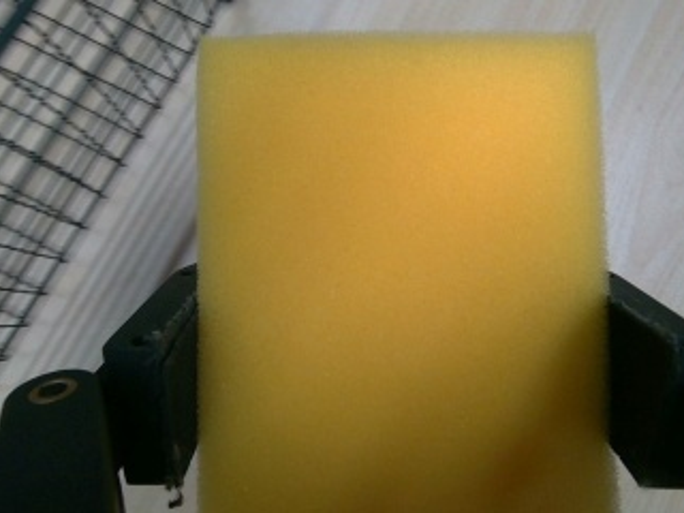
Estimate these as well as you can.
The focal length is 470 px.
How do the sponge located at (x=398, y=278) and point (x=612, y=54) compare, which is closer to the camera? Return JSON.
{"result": "sponge located at (x=398, y=278)"}

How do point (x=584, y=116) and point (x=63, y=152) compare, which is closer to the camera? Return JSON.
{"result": "point (x=584, y=116)"}

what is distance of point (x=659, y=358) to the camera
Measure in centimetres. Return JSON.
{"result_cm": 6.4}

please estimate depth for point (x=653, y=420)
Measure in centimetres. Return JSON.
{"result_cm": 6.5}

